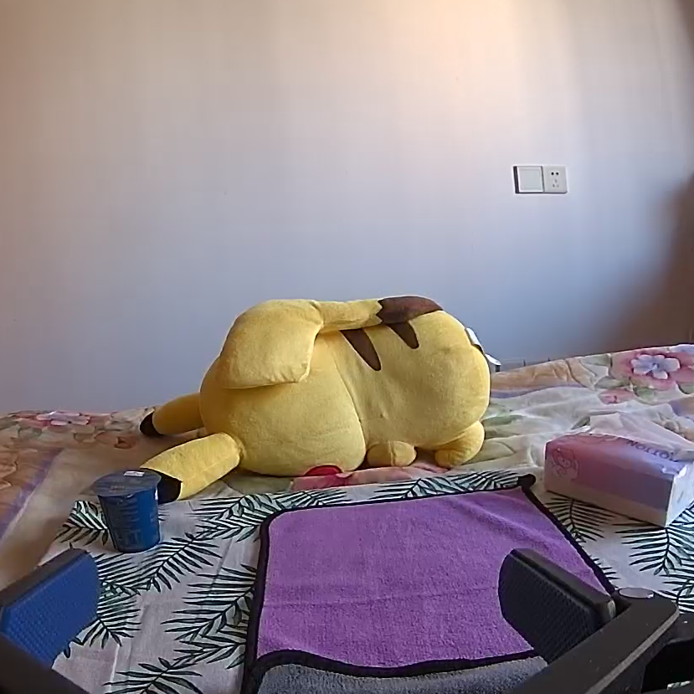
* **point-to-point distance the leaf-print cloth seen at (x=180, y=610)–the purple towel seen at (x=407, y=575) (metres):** 0.189
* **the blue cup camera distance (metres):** 0.580
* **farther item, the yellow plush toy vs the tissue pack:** yellow plush toy
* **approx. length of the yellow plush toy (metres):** 0.377
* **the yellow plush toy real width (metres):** 0.214
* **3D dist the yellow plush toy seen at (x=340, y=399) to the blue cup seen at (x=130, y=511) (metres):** 0.312
